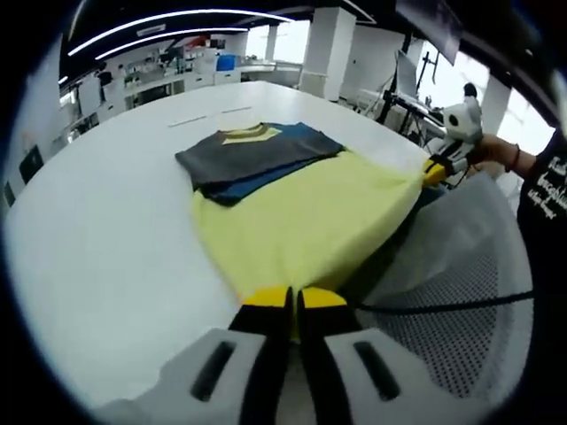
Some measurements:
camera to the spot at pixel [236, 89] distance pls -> That's 82.2 cm.
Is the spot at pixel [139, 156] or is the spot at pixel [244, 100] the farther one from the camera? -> The spot at pixel [244, 100] is the farther one.
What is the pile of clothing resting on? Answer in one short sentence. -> The clothing is resting on a white table.
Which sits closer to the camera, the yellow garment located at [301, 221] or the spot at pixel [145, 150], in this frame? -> Pretty sure it's the yellow garment located at [301, 221].
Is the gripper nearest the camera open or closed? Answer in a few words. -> It is closed.
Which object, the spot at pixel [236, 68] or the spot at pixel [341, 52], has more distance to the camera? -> It's the spot at pixel [341, 52].
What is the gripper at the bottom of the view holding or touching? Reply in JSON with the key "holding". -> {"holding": "yellow fabric"}
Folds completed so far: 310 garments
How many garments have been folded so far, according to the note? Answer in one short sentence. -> So far, 310 garments have been folded.
